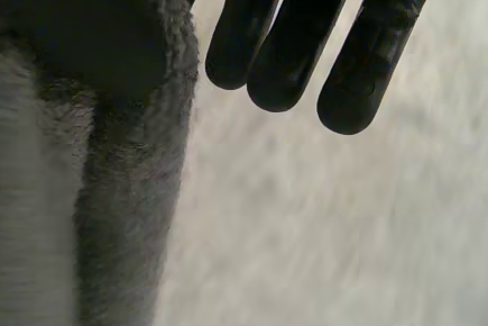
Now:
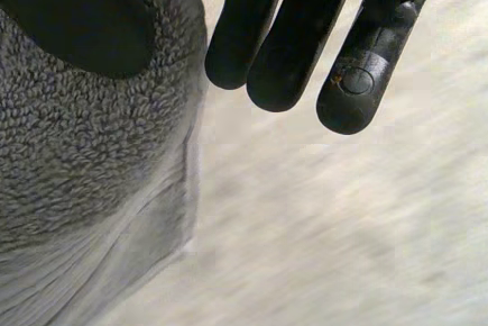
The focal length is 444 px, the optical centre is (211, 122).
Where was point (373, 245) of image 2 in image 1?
[409, 112]
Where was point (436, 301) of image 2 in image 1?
out of view
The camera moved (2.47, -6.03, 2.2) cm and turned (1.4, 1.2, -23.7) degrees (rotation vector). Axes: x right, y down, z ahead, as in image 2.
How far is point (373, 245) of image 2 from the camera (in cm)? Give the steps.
In image 1: (409, 112)
Lens distortion: small
With the camera's turn undone = (409, 112) rotated by (-1.4, -1.2, 23.7) degrees = (384, 201)
Shift in y = 201 − 245 = -44 px
Pixels from centre = 201 − 122 = 79 px
Depth = (focal length × move down − pixels from centre × move ahead) / shift = (444 × (-6.03) − 79 × 2.2) / (-44) = (-2677.32 − 173.8) / (-44) = -2851.12 / (-44) = 64.8 cm
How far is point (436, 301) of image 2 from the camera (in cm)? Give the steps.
In image 1: out of view, so can't triangulate
Depth by eye ≈ 62.8 cm
